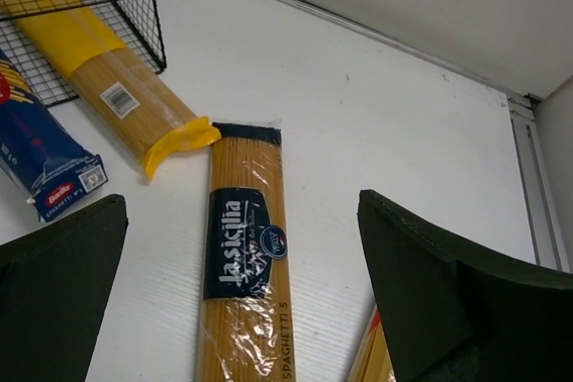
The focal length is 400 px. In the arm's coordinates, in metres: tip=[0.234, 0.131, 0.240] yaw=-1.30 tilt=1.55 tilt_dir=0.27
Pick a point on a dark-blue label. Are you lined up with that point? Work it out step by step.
Dark-blue label: pixel (244, 244)
Where the gripper would land if lowered vertically: (188, 343)
Error right in the image: about 0.038 m
Error up in the image: about 0.074 m
Image right, in the arm's axes = (cos(yaw), sin(yaw)) = (cos(-1.30), sin(-1.30)) = (0.267, -0.964)
Image up, in the arm's axes = (-sin(yaw), cos(yaw)) = (0.964, 0.267)
Move = error right * image right + error up * image up = 0.038 * (0.267, -0.964) + 0.074 * (0.964, 0.267) = (0.081, -0.017) m
Goal = tip + move = (0.234, 0.131) + (0.081, -0.017) = (0.315, 0.114) m
Length of the move = sqrt(0.081^2 + (-0.017)^2) = 0.083 m
Lined up (within 0.02 m)? 0.083 >= 0.02, so no
